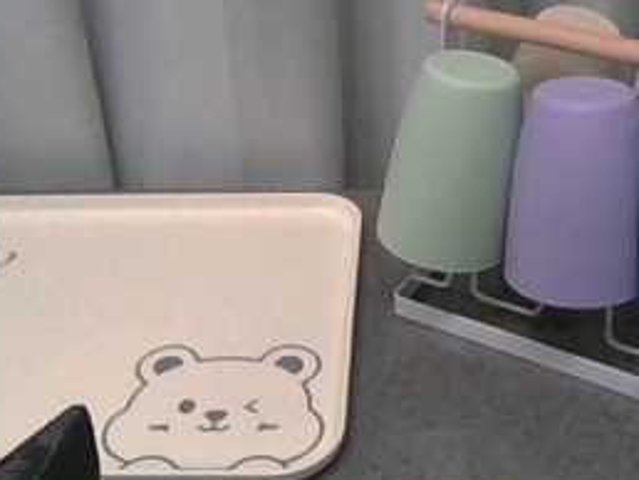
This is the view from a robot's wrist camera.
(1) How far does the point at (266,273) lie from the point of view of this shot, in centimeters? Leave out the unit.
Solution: 66.4
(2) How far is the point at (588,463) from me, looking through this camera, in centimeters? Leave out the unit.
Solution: 50.2
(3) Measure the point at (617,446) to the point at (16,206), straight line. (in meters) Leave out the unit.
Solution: 0.470
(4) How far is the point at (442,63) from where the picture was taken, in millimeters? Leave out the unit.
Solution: 531
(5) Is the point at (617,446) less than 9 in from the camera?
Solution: No
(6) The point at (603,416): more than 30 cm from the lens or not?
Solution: Yes
